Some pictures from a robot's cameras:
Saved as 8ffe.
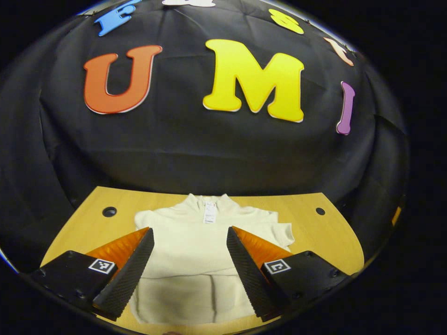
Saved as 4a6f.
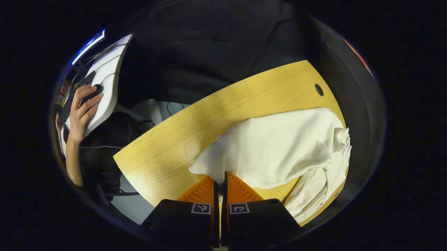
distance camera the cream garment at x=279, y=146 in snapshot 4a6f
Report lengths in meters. 0.192 m
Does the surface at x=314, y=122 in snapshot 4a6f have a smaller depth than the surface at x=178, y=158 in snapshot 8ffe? yep
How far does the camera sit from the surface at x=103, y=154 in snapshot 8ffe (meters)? 0.409 m
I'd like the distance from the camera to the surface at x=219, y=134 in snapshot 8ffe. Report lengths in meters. 0.445 m
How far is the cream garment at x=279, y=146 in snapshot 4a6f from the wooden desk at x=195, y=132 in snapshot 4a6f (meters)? 0.155 m
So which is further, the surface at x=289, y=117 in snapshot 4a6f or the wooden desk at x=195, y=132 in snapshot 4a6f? the surface at x=289, y=117 in snapshot 4a6f
